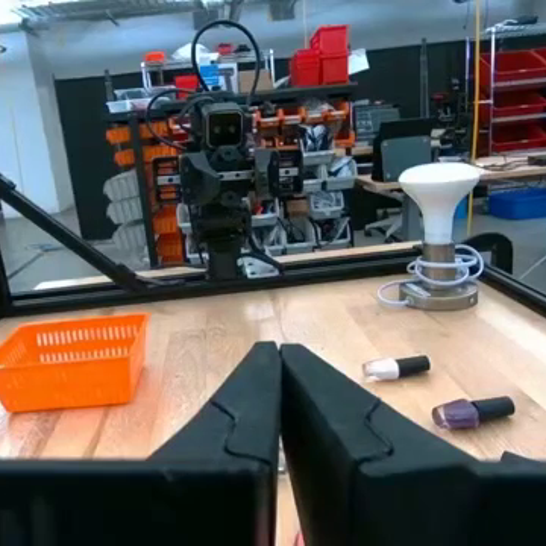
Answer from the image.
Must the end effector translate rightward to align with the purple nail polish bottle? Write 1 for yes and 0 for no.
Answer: 1
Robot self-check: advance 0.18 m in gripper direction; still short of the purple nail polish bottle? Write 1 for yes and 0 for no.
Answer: 1
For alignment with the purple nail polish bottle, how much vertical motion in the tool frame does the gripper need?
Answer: down: 0.181 m
